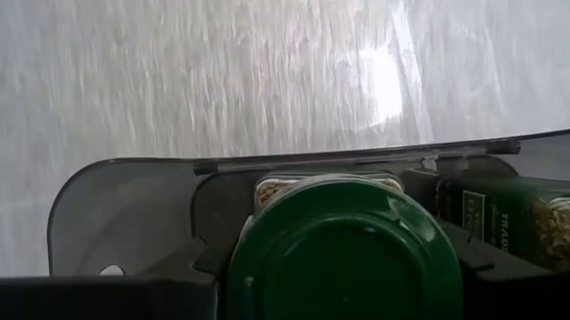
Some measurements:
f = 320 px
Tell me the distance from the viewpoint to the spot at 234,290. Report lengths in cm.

Looks like 6.2 cm.

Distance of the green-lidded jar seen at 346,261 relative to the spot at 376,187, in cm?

Somewhere around 1.5 cm.

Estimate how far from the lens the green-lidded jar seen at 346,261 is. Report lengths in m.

Close to 0.060 m.

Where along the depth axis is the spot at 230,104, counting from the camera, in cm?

Around 17.9 cm.

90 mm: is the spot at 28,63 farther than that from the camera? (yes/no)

Yes.

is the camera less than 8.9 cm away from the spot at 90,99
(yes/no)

No.

